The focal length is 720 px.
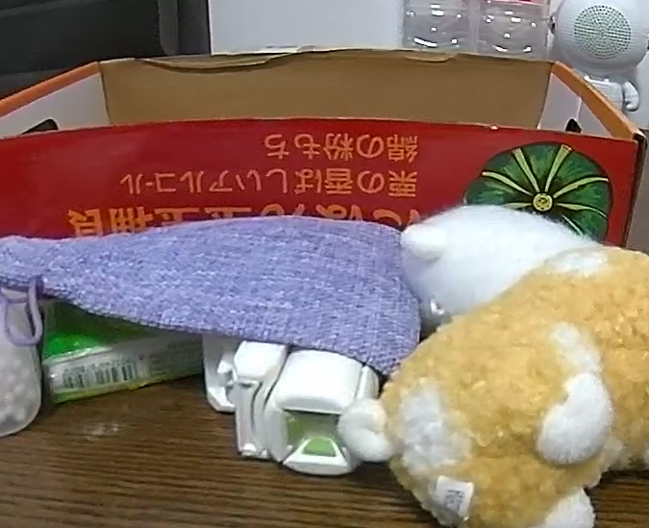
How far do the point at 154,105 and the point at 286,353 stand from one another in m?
0.367

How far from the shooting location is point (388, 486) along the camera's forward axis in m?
0.188

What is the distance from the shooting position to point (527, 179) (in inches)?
10.72

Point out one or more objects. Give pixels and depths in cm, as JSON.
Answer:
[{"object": "purple knit pouch", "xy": [220, 282], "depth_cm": 22.2}, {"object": "yellow-white plush toy", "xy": [557, 388], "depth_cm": 14.5}, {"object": "green packet", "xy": [114, 359], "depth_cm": 22.7}, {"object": "white plastic gadget", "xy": [297, 397], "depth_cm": 18.1}, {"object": "small white speaker", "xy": [600, 27], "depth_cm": 53.7}]

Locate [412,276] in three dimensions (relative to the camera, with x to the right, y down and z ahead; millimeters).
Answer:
(29, 4, 237)

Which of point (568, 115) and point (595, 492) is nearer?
point (595, 492)

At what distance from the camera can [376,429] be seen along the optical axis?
0.552 ft

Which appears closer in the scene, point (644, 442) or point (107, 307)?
point (644, 442)

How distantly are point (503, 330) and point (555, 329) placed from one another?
0.040 ft

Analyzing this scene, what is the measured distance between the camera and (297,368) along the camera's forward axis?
19.0 cm

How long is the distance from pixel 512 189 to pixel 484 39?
353 millimetres

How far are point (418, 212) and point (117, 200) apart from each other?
0.127 metres

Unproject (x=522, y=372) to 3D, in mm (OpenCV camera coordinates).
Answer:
(43, 23, 149)

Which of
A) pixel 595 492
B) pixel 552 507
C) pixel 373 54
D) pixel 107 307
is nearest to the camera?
pixel 552 507

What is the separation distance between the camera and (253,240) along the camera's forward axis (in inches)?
9.73

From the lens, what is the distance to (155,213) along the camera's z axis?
30.2cm

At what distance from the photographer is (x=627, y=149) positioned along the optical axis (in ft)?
0.855

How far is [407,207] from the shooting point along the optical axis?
285 mm
